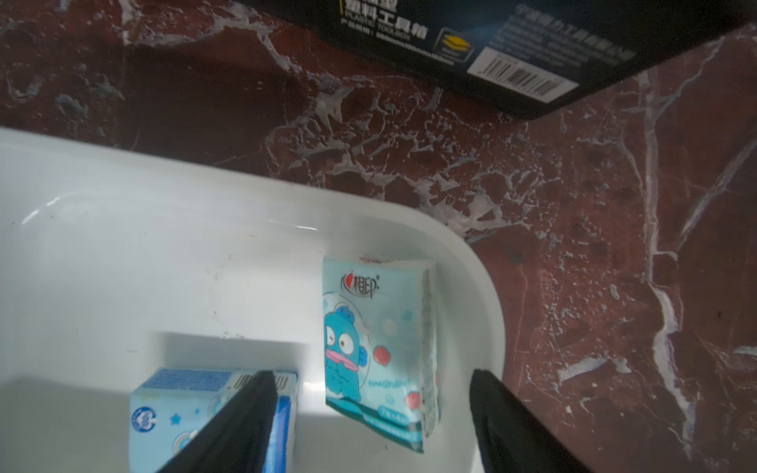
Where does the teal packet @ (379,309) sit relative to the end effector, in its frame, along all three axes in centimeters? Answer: 0.3 cm right, 1.1 cm up, 2.4 cm forward
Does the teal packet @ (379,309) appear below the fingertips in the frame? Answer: no
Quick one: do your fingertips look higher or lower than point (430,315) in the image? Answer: lower
